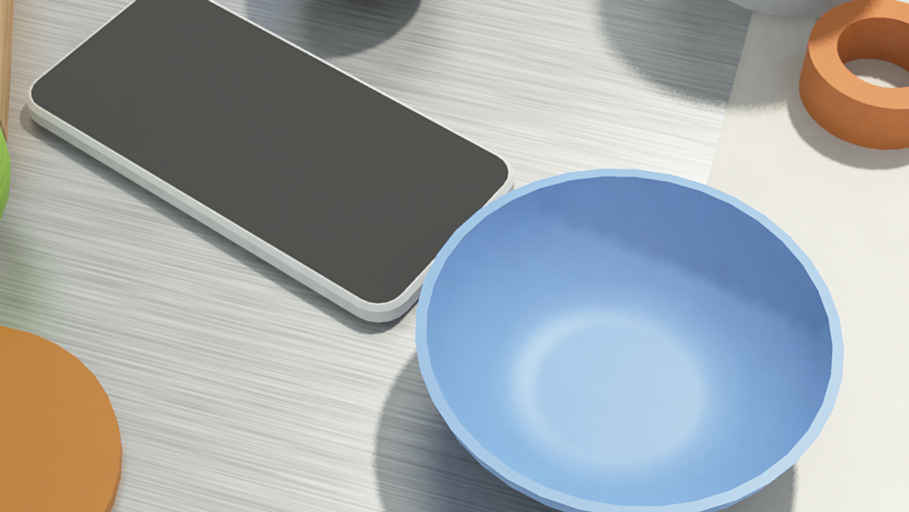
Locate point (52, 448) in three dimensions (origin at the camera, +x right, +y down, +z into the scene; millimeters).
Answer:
(-110, 53, 456)

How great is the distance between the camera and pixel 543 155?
529 mm

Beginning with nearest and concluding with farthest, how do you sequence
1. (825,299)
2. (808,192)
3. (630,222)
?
1. (825,299)
2. (630,222)
3. (808,192)

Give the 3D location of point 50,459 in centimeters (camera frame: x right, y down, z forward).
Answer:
(-11.0, 5.5, 45.4)

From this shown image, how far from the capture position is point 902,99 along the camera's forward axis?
0.520 metres

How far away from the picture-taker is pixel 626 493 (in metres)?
0.445

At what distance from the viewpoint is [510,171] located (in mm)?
515

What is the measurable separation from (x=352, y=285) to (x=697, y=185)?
104 millimetres

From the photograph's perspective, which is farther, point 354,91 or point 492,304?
point 354,91

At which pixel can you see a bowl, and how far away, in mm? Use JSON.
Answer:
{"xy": [628, 343], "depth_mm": 479}

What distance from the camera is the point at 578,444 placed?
18.03 inches

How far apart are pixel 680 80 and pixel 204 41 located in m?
0.158

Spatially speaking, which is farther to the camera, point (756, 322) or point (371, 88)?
point (371, 88)

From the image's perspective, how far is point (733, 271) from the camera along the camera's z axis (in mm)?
478

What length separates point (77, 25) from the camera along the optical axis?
564mm

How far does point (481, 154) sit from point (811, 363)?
0.126 metres

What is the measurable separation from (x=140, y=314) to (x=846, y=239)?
21.4cm

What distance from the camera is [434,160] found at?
51.7cm
